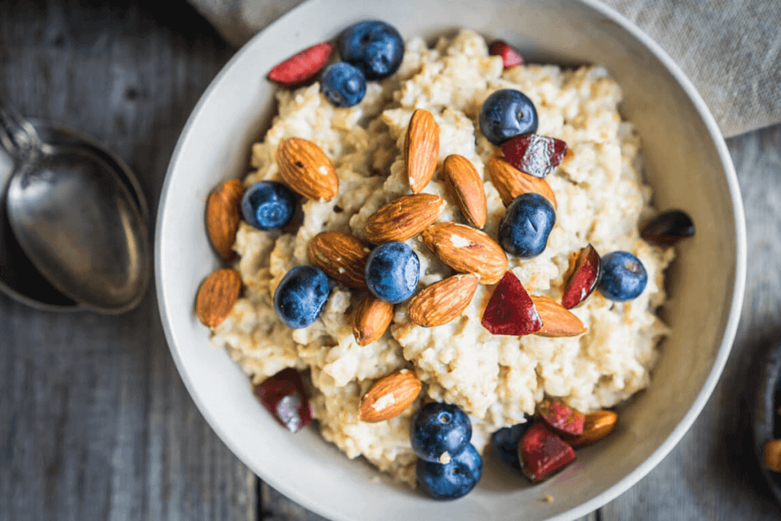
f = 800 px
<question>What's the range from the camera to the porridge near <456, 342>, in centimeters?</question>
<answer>19.9</answer>
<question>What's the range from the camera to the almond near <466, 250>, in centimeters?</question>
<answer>19.5</answer>
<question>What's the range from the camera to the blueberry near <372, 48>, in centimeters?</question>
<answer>21.5</answer>
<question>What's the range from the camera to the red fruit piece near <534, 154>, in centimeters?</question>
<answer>20.5</answer>
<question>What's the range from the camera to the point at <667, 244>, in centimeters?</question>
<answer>22.6</answer>
